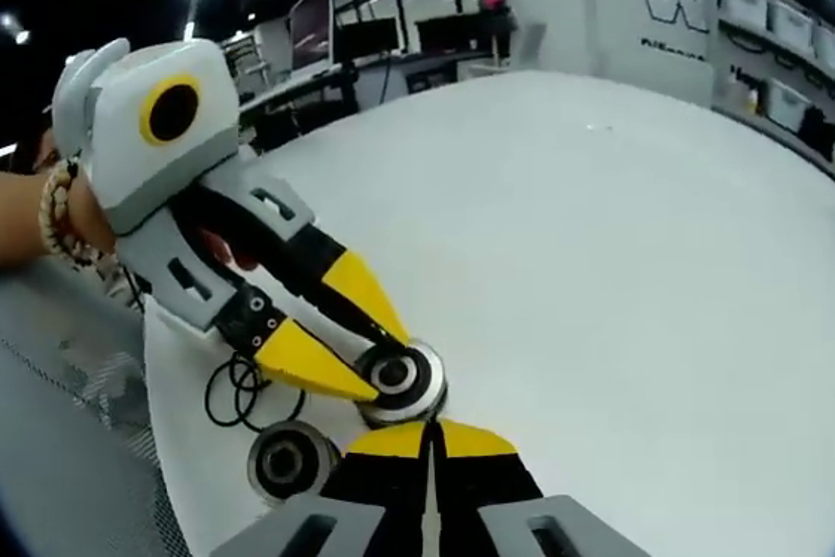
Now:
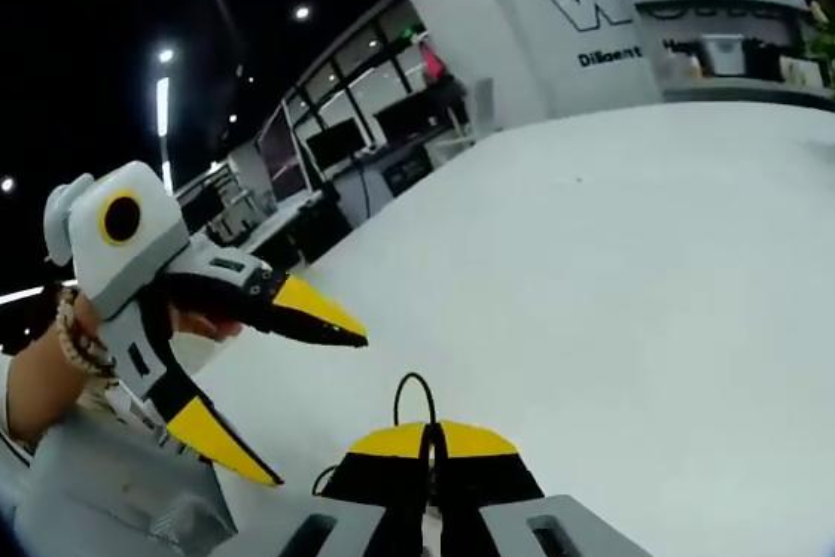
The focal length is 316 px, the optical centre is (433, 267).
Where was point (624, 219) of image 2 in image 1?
[648, 182]
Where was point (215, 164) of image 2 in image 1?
[240, 33]
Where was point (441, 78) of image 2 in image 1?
[497, 7]
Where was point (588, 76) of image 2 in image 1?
[645, 57]
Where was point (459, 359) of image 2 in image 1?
[437, 250]
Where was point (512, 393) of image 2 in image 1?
[489, 303]
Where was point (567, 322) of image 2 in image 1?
[568, 250]
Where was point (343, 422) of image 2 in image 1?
hidden
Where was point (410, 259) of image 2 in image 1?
[412, 147]
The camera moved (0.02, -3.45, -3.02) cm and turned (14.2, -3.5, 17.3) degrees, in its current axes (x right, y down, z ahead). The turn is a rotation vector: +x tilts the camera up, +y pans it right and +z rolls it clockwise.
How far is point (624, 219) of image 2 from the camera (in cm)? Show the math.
Same point in image 1: (648, 182)
Lens distortion: too large to triangulate
Depth: about 30.2 cm
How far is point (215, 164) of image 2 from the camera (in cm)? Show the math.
Same point in image 1: (240, 33)
Lens distortion: too large to triangulate
Depth: about 395.2 cm
